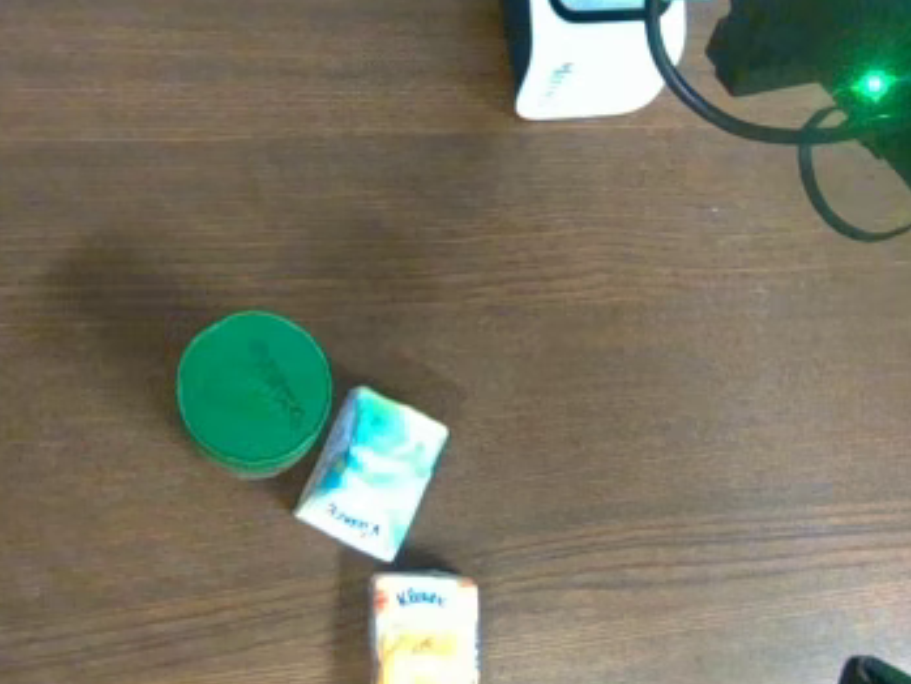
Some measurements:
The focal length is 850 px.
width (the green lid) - 6.6 cm.
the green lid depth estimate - 36.2 cm.
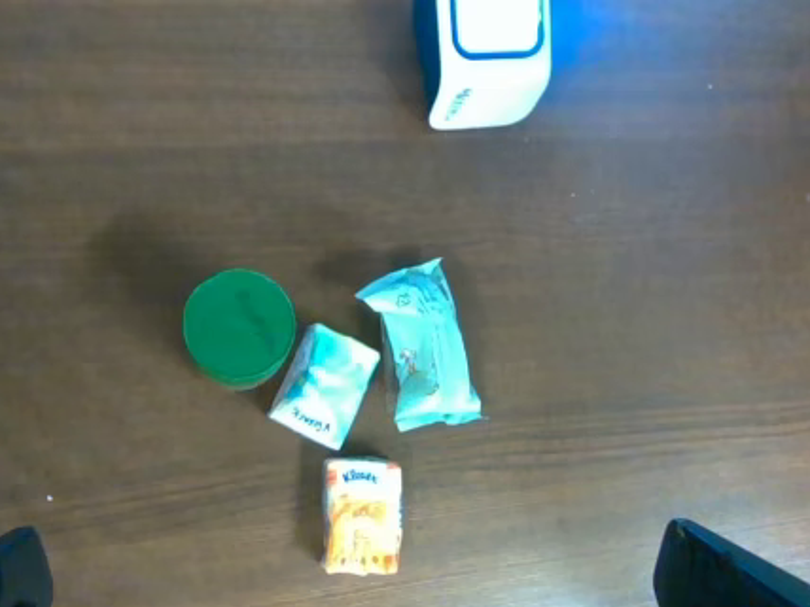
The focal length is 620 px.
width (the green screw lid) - 6.5 cm.
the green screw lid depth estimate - 36.1 cm.
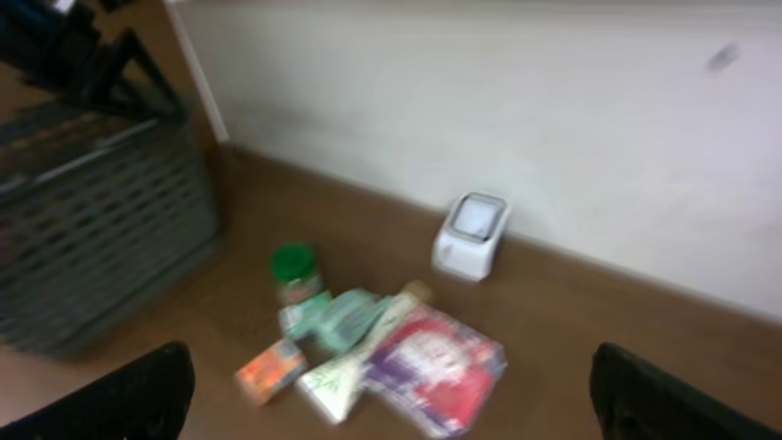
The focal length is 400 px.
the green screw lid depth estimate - 60.4 cm.
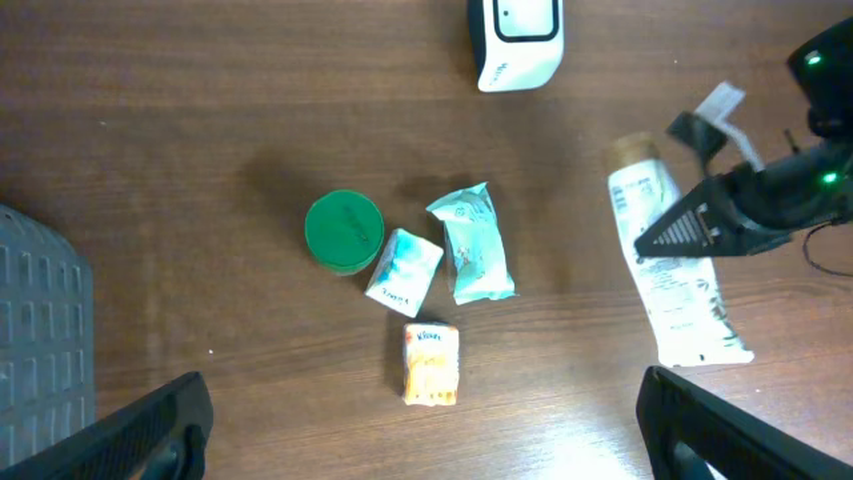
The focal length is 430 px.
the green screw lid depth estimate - 36.2 cm.
